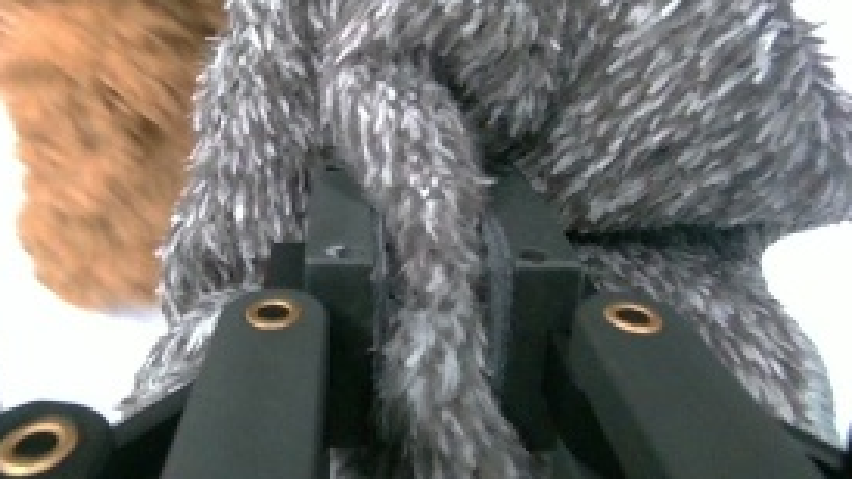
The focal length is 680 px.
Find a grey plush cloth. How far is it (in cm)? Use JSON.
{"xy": [508, 1], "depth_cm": 8.6}
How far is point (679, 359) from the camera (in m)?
0.064
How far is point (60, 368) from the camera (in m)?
0.217
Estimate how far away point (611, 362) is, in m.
0.063
